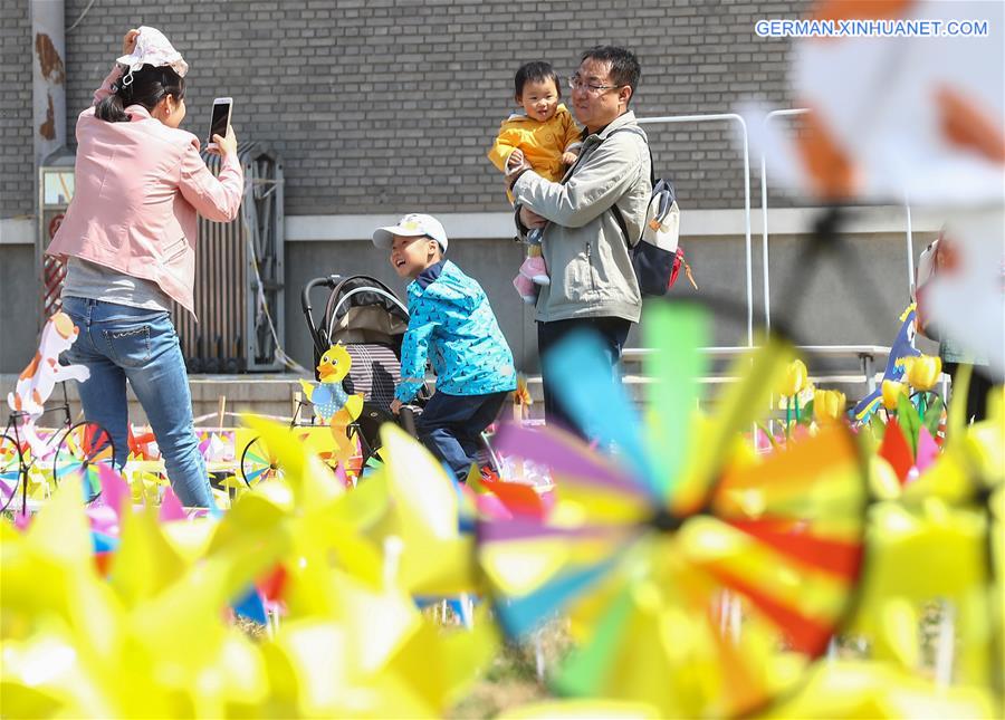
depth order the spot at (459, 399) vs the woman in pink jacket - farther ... the spot at (459, 399)
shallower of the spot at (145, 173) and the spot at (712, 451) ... the spot at (712, 451)
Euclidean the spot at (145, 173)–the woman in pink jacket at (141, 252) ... 0.22 m
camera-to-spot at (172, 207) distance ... 4.91 m
